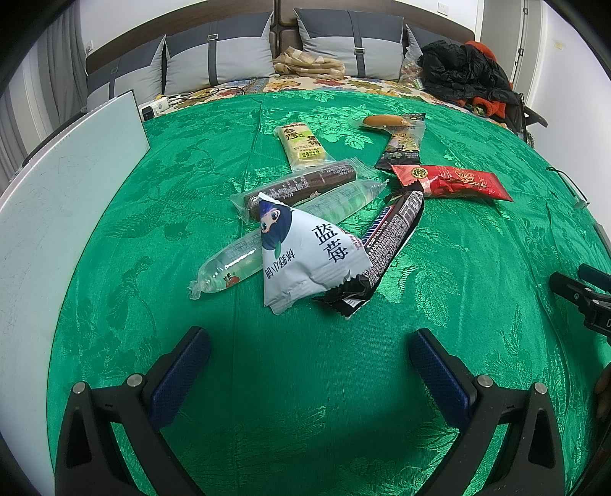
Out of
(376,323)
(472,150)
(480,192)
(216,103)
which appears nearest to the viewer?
(376,323)

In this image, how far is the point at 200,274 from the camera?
0.114 m

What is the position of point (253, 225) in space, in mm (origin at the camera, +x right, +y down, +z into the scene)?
(-37, -25, 158)

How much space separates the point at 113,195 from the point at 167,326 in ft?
0.648

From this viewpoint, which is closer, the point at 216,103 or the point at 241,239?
the point at 241,239

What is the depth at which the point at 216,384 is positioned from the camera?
0.319 feet

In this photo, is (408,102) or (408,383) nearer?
(408,383)

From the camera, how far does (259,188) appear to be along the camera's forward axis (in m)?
0.156

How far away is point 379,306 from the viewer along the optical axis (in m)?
0.123

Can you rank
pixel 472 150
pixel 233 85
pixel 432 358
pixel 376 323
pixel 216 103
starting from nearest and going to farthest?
pixel 432 358 < pixel 376 323 < pixel 472 150 < pixel 216 103 < pixel 233 85

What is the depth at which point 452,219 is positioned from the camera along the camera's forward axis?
165 millimetres

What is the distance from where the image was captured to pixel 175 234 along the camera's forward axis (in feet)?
0.508

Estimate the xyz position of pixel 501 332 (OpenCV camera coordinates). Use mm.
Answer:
(124, 45, 108)

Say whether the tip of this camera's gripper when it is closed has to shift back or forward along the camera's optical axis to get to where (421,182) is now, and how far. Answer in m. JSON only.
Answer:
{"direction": "forward", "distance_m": 0.034}

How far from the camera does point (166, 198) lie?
0.182 meters

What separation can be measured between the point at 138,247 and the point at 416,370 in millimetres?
204

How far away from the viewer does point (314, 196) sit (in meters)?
0.170

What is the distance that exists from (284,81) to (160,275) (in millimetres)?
975

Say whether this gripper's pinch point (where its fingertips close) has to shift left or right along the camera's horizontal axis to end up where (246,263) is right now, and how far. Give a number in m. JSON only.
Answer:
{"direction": "left", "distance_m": 0.033}

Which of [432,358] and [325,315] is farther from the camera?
[325,315]

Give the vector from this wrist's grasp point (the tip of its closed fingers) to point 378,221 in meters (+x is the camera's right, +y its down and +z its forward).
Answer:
(0.042, -0.058, 0.003)

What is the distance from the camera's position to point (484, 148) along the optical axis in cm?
27.6

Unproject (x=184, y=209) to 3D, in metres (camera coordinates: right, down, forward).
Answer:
(-0.101, -0.043, 0.171)

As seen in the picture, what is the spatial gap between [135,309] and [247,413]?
0.314ft

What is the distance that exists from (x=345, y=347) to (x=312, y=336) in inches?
0.67

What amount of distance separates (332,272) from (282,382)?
0.057 metres

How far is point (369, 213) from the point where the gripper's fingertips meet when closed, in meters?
0.091
